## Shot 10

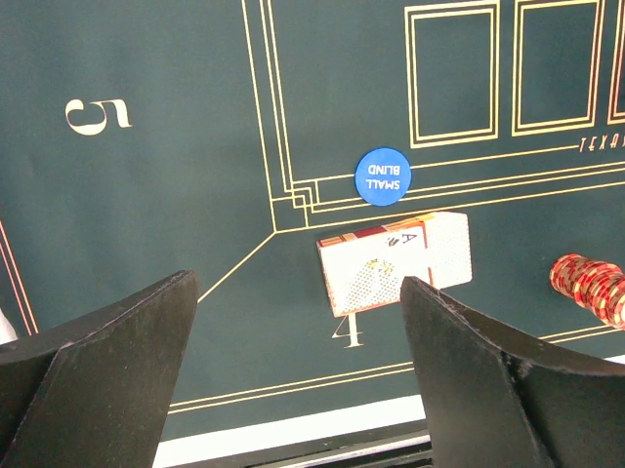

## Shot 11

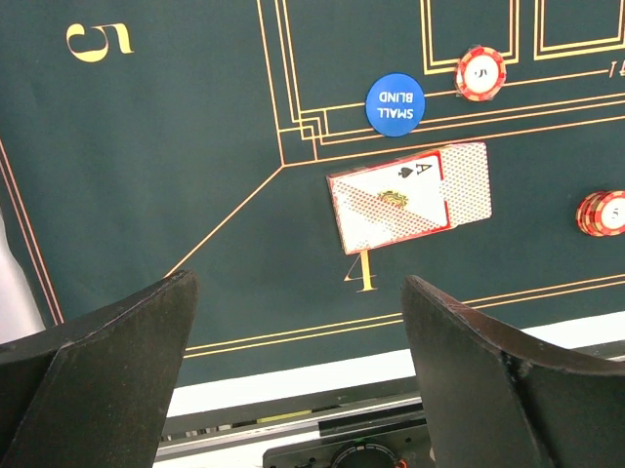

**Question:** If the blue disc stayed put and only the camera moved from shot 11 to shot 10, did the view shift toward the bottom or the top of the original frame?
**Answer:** the top

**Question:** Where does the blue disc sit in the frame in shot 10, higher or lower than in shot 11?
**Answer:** lower

